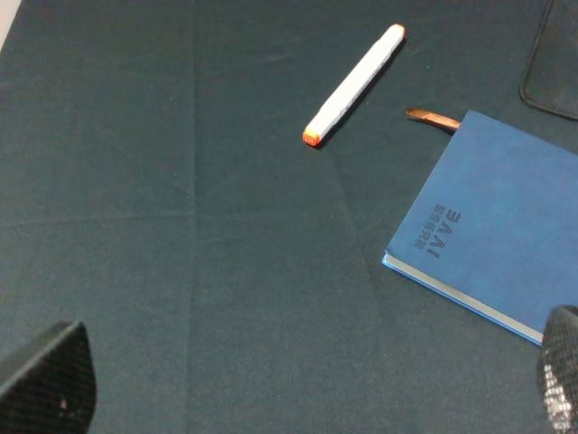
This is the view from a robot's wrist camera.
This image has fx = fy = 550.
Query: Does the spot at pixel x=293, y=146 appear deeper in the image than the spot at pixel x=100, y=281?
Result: yep
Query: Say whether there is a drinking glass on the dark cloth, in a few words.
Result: No, there isn't one.
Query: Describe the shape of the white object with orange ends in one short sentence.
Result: It is long, thin and roughly cylindrical.
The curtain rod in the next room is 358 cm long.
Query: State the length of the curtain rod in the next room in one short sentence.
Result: The curtain rod is 358 cm long.
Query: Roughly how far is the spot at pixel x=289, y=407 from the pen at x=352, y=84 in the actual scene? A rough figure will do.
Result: 27 centimeters
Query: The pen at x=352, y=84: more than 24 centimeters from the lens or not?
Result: yep
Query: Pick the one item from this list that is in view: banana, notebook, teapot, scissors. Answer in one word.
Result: Notebook
